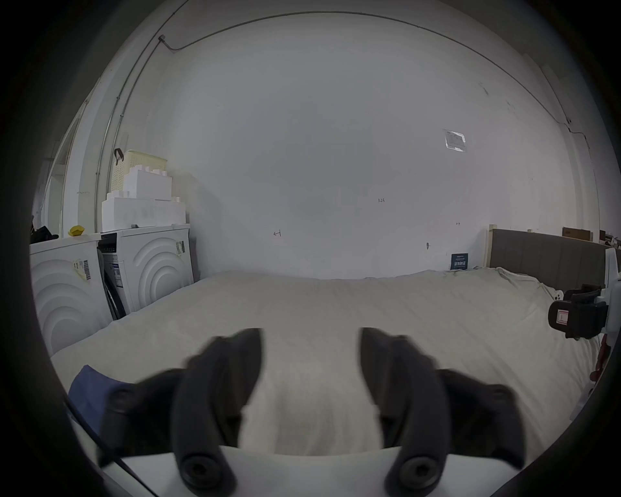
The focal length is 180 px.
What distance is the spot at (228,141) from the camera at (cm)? about 104.6 centimetres
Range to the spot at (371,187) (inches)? about 40.9 inches
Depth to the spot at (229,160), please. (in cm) about 106.7 centimetres
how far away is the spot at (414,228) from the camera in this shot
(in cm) about 105.3 centimetres
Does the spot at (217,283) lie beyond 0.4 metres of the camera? yes
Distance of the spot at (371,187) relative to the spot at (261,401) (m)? about 1.119 metres
